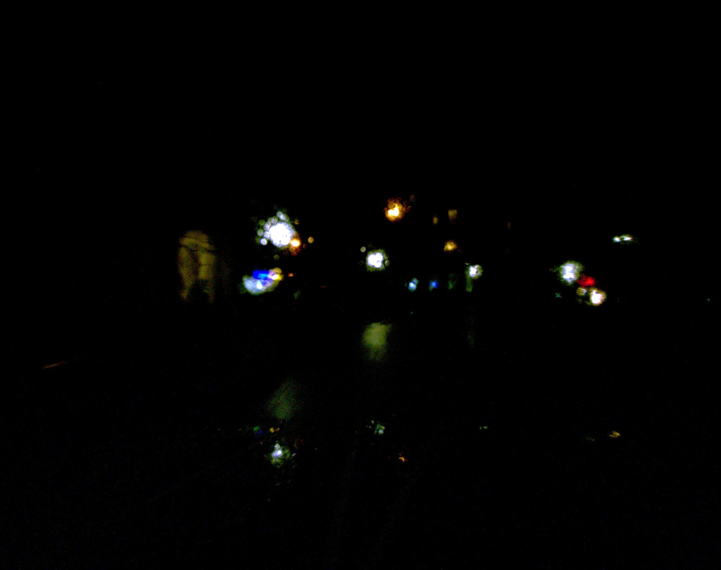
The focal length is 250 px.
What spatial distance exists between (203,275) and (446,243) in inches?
1024

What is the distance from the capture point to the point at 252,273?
23.7 m

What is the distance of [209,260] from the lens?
33.2 ft

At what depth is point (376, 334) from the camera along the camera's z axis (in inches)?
352

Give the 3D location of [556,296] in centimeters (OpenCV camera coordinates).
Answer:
(2792, 124, 3638)

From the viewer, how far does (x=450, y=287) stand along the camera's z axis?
36713mm

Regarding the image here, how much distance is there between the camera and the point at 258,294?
83.0ft

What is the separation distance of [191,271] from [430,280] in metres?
23.0

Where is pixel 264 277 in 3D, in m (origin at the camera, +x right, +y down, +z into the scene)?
(-9.90, -1.01, 25.68)

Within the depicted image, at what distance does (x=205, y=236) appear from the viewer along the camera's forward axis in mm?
9453

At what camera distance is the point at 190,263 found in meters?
14.3

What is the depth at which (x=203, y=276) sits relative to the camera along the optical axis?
12.0 m

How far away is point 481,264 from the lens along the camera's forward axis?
31.9 meters

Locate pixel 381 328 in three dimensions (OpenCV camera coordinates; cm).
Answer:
(78, 163, 1025)
